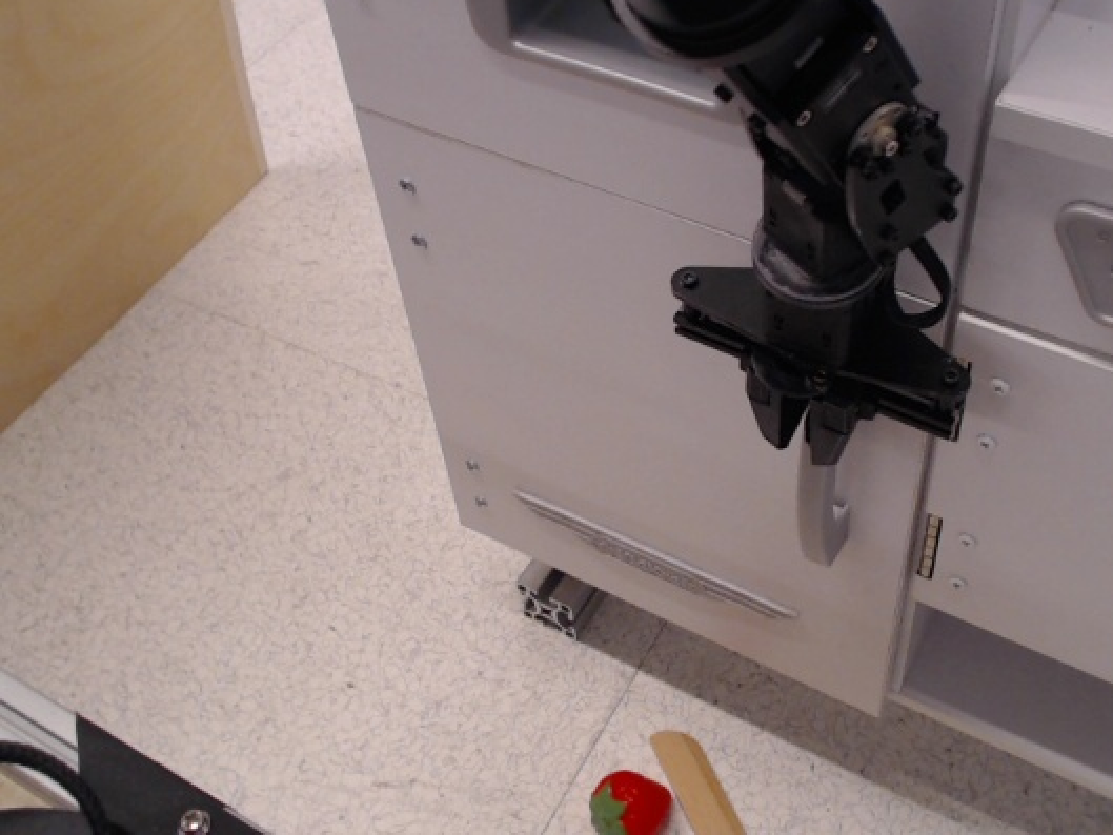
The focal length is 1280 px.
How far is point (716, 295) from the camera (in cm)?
42.4
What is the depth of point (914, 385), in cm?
40.0
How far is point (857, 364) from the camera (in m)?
0.406
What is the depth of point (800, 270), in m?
0.372
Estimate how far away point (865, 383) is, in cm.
41.6
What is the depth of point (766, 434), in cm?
45.8
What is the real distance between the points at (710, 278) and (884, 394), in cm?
6.9
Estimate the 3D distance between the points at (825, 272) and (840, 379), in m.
0.068
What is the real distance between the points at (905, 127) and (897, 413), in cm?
13.1
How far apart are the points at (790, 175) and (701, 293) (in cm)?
8.5
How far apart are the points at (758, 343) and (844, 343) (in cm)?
4.2
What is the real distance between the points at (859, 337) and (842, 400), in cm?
2.2
